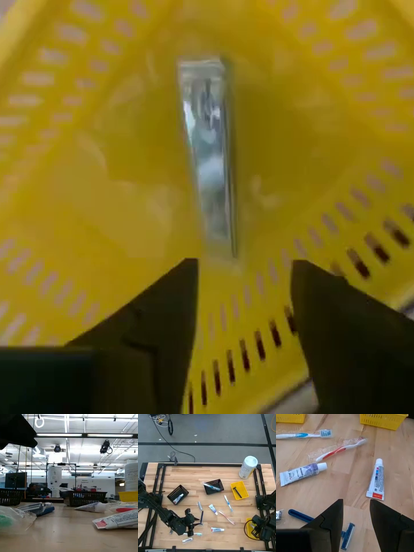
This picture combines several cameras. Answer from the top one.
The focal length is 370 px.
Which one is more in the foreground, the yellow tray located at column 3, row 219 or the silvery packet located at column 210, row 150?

Looks like the silvery packet.

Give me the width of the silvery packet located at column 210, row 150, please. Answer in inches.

I'd put it at 0.5 in.

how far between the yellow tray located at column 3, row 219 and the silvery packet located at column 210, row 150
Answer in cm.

approx 8.5 cm

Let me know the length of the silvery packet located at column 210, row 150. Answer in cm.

6.8 cm, roughly.

